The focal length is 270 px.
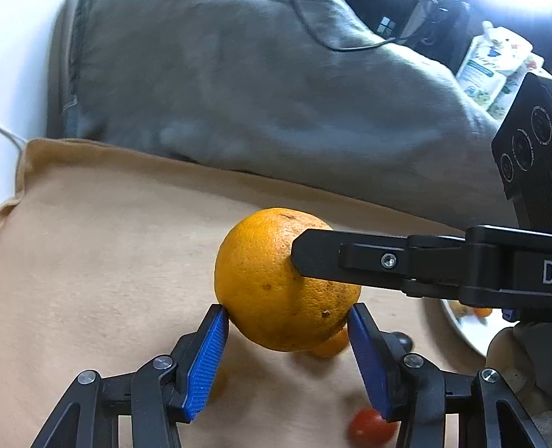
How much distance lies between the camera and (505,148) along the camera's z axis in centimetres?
11.8

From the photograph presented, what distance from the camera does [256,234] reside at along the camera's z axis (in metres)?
0.116

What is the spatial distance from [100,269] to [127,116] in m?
0.155

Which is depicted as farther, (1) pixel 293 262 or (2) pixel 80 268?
(2) pixel 80 268

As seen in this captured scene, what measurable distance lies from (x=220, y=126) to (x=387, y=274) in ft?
0.682

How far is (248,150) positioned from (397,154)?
149 mm

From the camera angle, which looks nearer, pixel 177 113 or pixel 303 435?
pixel 303 435

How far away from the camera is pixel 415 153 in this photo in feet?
0.831

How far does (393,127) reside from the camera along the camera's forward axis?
9.46 inches

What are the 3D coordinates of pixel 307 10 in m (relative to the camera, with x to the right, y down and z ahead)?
(0.023, -0.180, 0.174)

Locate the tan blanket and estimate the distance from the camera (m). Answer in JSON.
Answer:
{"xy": [86, 255], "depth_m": 0.171}

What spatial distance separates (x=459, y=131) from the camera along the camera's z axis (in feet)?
0.778

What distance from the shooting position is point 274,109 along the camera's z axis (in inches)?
8.83

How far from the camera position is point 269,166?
261mm

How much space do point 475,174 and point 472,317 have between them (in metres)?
0.184

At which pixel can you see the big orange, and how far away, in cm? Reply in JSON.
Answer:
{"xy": [281, 281], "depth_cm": 10.5}

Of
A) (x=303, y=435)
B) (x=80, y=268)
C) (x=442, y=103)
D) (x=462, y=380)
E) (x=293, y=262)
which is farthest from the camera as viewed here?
(x=442, y=103)

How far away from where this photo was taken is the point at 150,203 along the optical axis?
0.225 m

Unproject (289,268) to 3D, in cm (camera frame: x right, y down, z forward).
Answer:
(0.5, 1.8, 10.7)
